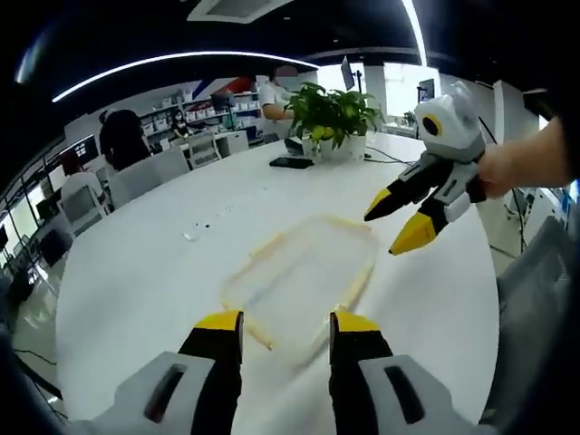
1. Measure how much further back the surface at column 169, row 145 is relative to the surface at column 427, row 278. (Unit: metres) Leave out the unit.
3.836
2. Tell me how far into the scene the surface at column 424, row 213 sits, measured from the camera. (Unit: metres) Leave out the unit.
0.148
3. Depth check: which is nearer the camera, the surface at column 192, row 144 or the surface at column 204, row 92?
surface at column 192, row 144
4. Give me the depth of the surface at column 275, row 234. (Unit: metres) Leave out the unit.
0.355
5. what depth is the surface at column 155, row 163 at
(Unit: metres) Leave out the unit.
0.777
